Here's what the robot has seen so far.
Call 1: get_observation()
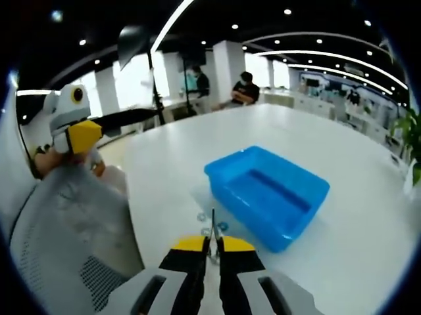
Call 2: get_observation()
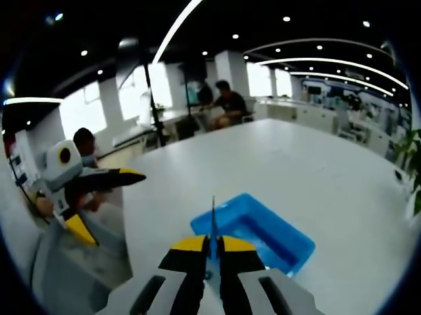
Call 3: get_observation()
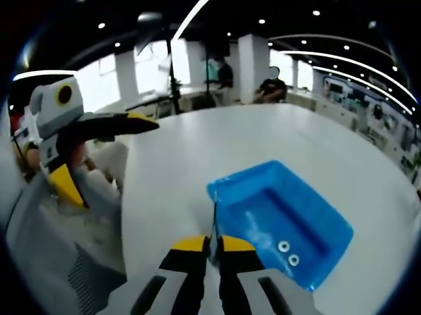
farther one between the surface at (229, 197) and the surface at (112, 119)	surface at (229, 197)
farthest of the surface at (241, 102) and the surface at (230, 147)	surface at (241, 102)
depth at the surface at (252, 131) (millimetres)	445
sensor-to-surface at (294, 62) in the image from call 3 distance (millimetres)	3264
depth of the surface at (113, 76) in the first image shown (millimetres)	2391
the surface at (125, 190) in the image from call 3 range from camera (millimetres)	248
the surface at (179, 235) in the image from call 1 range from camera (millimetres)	180
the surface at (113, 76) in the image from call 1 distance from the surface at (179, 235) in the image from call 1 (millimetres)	4247
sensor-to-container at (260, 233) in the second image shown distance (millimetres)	227
